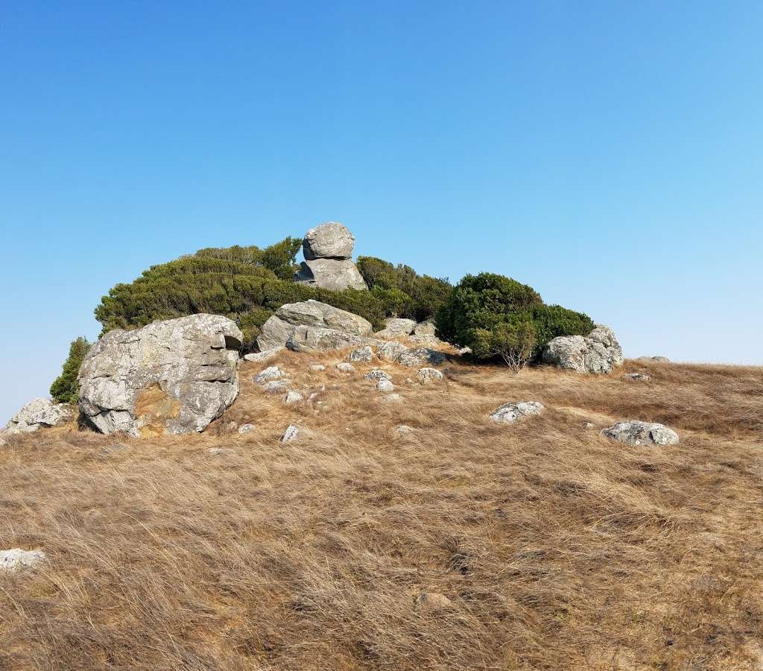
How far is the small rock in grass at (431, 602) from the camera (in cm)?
444.1
